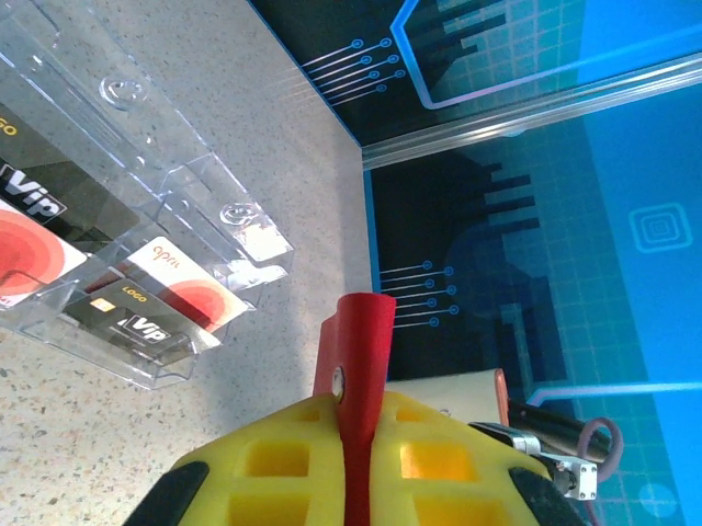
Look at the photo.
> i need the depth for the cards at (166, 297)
~26.2 centimeters
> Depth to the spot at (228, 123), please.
~44.2 centimeters
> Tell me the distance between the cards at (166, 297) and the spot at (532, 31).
~65.8 centimeters
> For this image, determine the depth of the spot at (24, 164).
~18.4 centimeters
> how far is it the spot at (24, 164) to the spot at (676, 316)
~80.5 centimeters
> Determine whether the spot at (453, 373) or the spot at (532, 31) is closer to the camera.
the spot at (532, 31)
